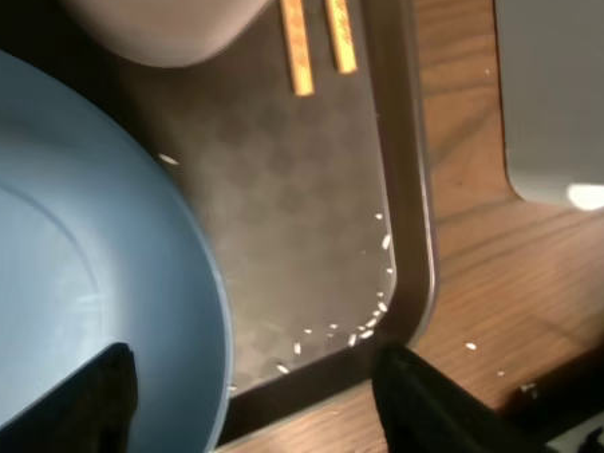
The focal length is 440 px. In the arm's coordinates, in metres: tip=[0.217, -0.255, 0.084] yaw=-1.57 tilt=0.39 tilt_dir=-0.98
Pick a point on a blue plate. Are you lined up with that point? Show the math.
Blue plate: at (14, 251)
Spot straight below the gripper: (198, 282)
Error right in the image ≈ -0.060 m
Error up in the image ≈ 0.002 m
Image right, in the arm's axes = (cos(yaw), sin(yaw)) = (cos(-1.57), sin(-1.57)) = (0.001, -1.000)
Image up, in the arm's axes = (-sin(yaw), cos(yaw)) = (1.000, 0.001)
Move = error right · image right + error up · image up = -0.060 · (0.001, -1.000) + 0.002 · (1.000, 0.001) = (0.002, 0.060) m
Goal = tip + move = (0.217, -0.255) + (0.002, 0.060) = (0.219, -0.195) m
Length of the move = √(0.002² + 0.060²) = 0.060 m
Lined up (within 0.02 m)? 0.060 ≥ 0.02, so no
